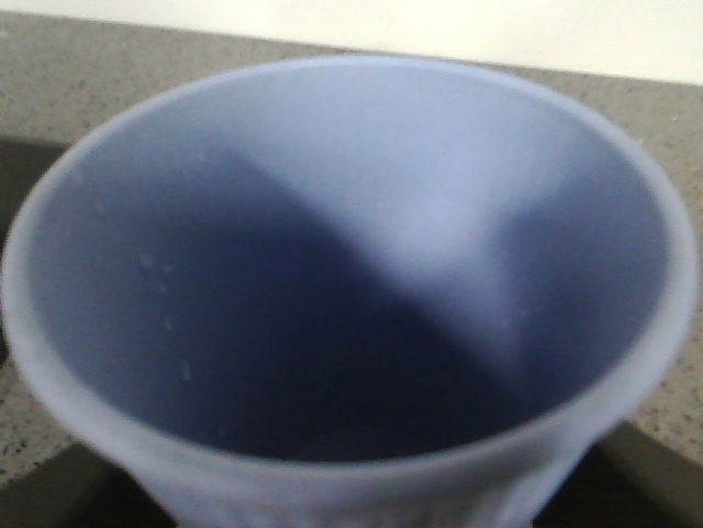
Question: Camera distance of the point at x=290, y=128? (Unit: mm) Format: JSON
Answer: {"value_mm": 92}

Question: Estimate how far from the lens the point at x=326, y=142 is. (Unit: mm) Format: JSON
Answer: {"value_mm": 95}

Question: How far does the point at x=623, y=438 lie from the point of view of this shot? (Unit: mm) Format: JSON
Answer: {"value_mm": 82}

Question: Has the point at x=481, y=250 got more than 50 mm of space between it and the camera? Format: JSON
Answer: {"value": true}

